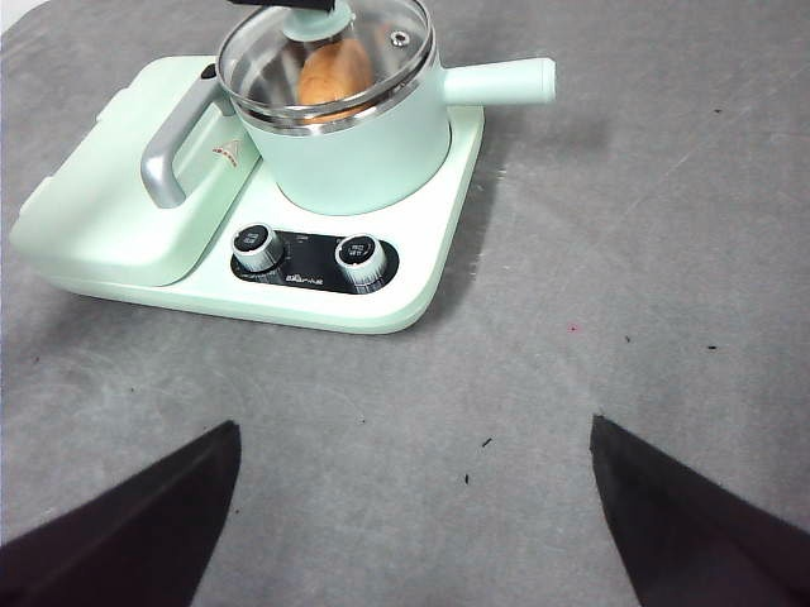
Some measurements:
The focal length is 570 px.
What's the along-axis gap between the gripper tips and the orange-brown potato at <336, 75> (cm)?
33.9
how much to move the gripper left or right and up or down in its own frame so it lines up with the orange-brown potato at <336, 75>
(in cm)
left: 5.7, up: 7.5
